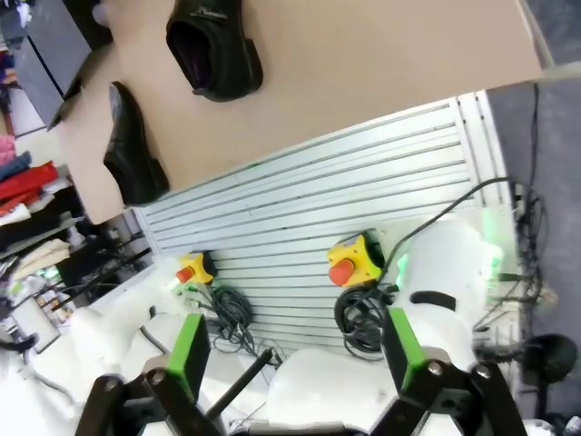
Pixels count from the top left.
Which lies at the greater depth: the spot at [560, 310] or the spot at [257, 188]?
Answer: the spot at [560, 310]
The spot at [529, 105]: how much farther than the spot at [352, 292]?
Answer: around 22.5cm
How far back from the lens is the spot at [493, 43]?
Answer: around 26.4cm
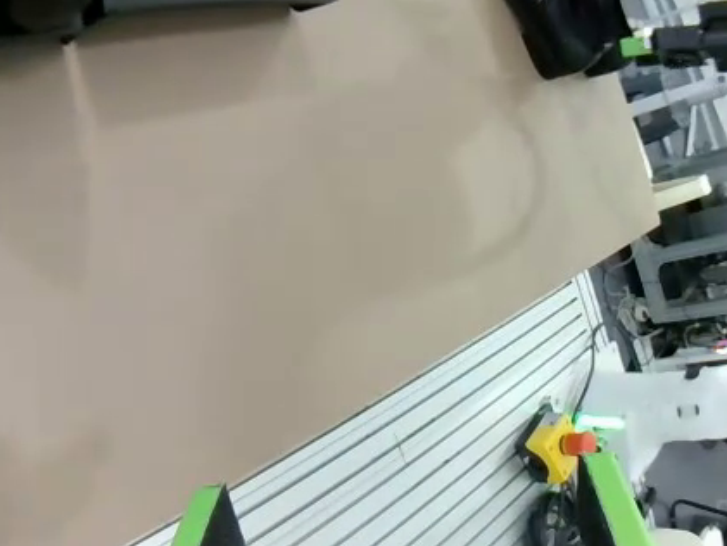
Which lies at the greater depth: the spot at [655, 239] or the spot at [413, 458]?
Answer: the spot at [655, 239]
The spot at [515, 374]: how much farther than the spot at [436, 287]?
Answer: around 27.0cm
How far back from the lens is the spot at [681, 280]?
Answer: around 265.7cm
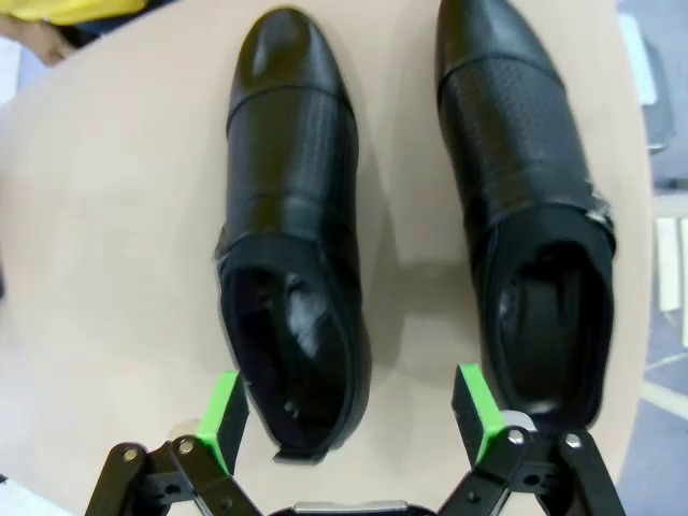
Which lies at the greater depth: the spot at [286, 70] or the spot at [140, 119]?
Answer: the spot at [140, 119]
How far back from the lens is the spot at [295, 249]?
Answer: around 17.5cm
